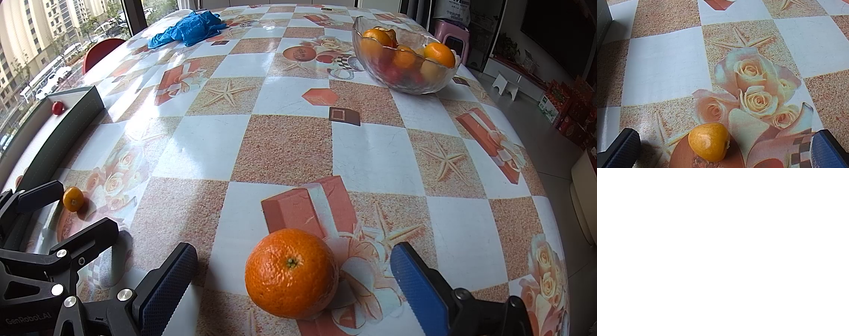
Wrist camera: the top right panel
Ignore everything else; how wide is the small yellow-orange fruit at column 709, row 141, in centimeters? Answer: About 2.1 cm.
